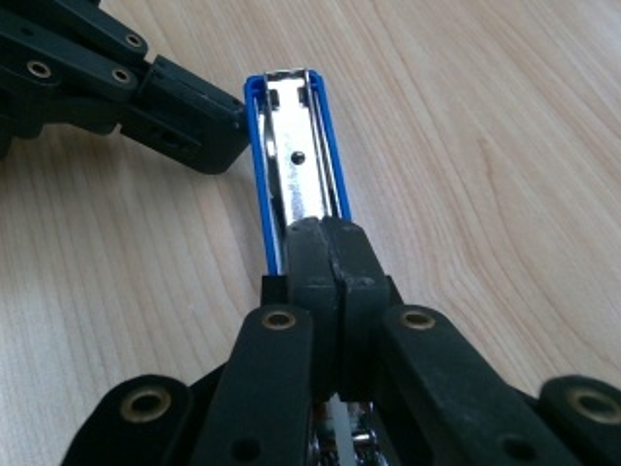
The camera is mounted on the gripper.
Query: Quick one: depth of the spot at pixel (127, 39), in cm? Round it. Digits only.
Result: 12
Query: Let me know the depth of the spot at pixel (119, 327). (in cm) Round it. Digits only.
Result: 14
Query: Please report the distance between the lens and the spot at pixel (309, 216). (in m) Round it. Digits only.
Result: 0.10
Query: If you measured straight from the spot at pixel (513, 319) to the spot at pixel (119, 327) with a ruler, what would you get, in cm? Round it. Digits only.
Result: 13
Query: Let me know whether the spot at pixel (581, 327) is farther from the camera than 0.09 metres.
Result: yes
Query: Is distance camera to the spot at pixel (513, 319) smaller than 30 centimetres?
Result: yes
